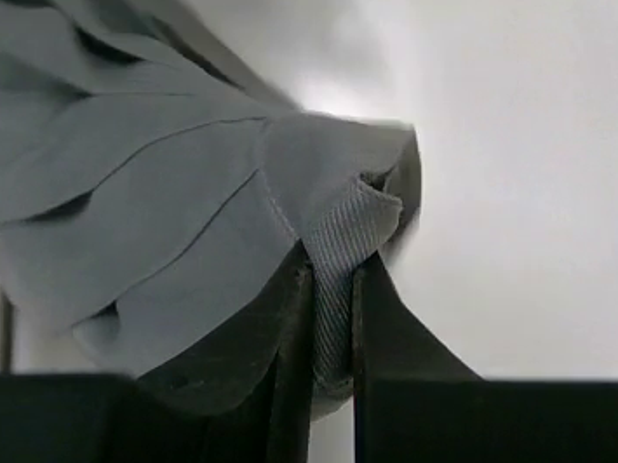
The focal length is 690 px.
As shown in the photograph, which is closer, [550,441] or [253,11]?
[550,441]

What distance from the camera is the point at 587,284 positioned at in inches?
20.11

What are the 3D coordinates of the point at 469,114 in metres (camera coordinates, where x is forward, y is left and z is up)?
(0.531, -0.127, 0.093)

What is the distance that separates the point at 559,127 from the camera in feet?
1.726

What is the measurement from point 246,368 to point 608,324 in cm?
48.7

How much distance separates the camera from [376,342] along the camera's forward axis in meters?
0.091

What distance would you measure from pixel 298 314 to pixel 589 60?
1.671 ft

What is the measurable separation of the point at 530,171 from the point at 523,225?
0.142 ft

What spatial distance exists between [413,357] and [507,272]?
17.79 inches

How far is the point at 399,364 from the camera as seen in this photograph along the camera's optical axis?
0.083 metres

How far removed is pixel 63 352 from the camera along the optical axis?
526mm

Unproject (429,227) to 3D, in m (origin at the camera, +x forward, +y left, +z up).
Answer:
(0.522, -0.092, 0.004)

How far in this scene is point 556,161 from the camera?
0.523 meters

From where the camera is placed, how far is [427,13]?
0.543m

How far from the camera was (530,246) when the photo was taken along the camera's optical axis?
0.516 meters

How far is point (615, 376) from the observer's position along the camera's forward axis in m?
0.502

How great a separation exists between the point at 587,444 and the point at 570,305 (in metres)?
0.514

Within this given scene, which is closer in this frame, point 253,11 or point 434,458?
point 434,458

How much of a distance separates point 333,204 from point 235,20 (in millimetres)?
460

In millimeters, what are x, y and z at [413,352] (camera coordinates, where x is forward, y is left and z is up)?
(87, -13, -15)
